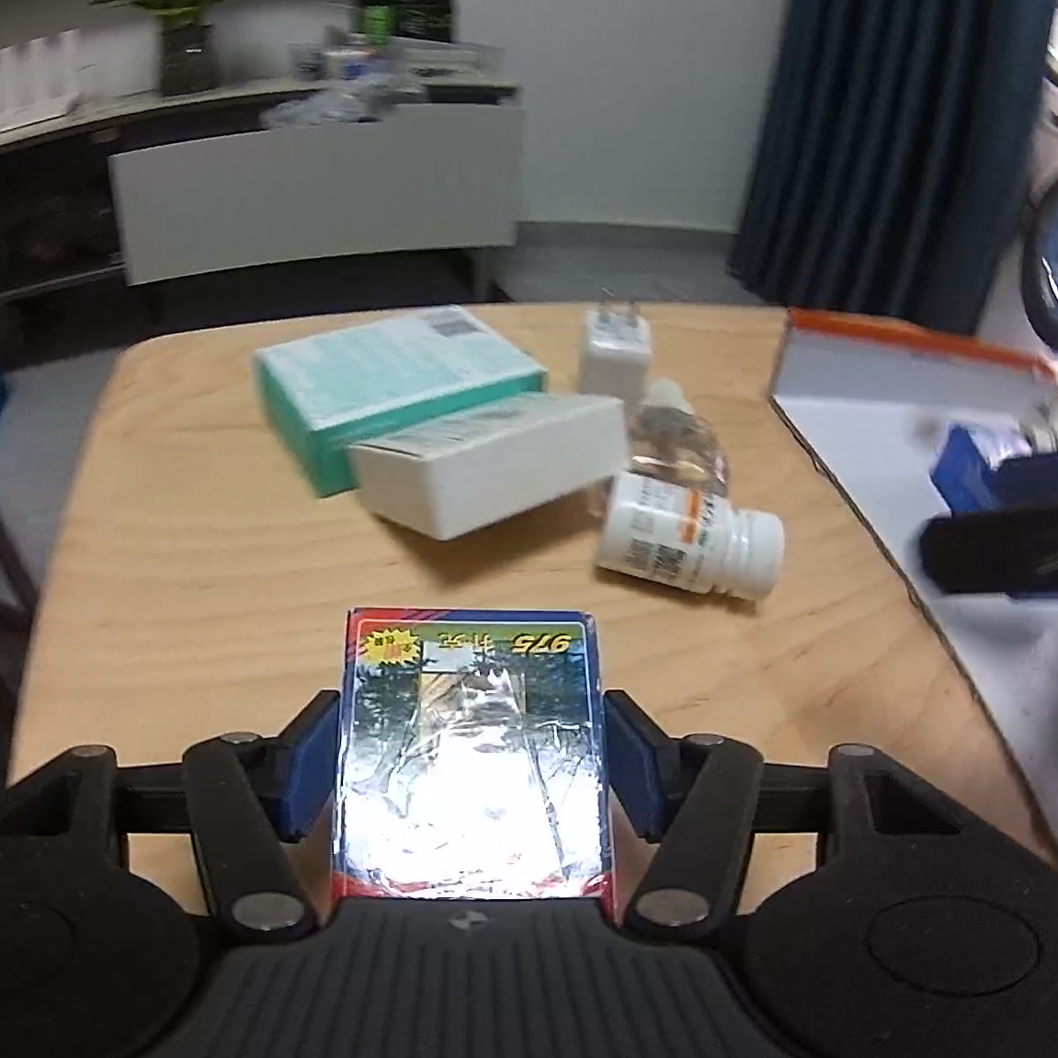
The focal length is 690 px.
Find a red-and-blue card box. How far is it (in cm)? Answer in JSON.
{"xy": [471, 750], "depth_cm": 12.8}
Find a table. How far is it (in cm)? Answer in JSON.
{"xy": [218, 566], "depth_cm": 22.0}
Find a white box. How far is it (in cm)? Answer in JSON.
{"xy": [486, 474], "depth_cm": 20.1}
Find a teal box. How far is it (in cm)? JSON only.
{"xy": [383, 392], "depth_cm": 24.8}
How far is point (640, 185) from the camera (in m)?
1.48
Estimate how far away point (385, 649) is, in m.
0.14
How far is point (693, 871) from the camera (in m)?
0.07
